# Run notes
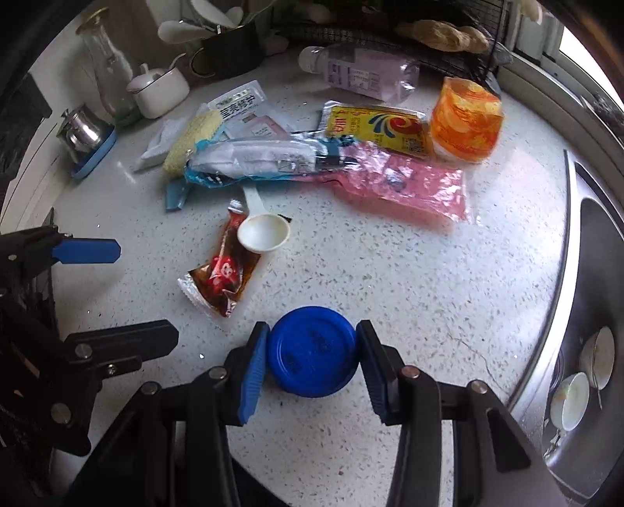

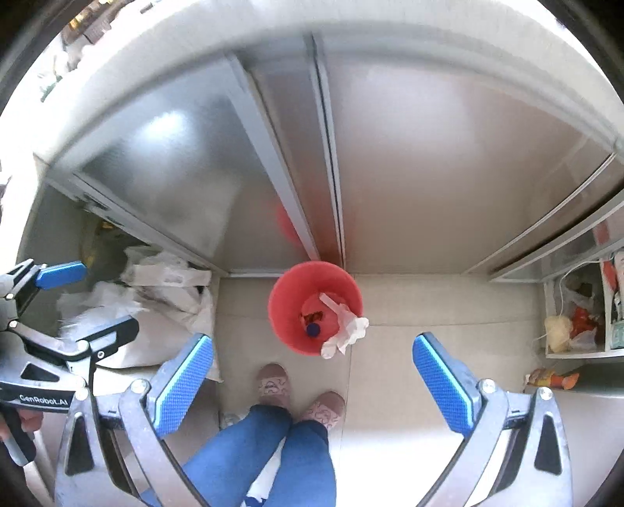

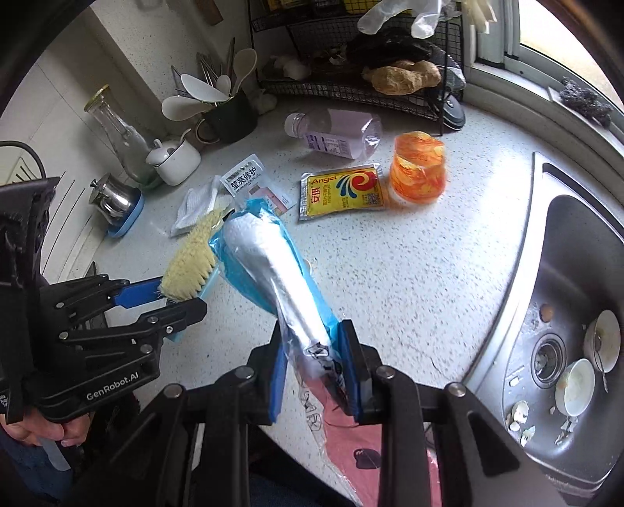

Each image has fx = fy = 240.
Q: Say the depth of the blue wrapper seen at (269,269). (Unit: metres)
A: 0.096
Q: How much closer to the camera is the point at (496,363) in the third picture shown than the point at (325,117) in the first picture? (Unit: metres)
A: 0.056
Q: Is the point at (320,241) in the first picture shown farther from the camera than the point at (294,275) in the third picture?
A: Yep.
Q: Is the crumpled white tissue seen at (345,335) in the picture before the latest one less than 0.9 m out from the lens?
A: Yep.
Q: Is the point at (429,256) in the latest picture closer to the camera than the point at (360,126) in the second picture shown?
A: Nope.
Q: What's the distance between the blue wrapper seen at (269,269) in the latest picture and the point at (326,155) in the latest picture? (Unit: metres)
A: 0.260
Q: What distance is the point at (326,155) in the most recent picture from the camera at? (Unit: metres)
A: 0.301
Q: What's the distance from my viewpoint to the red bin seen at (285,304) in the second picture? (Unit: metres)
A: 0.581
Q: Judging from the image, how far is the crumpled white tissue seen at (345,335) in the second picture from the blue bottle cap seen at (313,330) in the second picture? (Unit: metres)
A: 0.208
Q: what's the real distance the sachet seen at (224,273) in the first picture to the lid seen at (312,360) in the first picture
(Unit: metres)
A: 0.083
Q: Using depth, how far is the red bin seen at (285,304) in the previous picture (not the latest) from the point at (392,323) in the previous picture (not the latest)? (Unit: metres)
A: 0.331
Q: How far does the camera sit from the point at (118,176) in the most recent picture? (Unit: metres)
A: 0.402
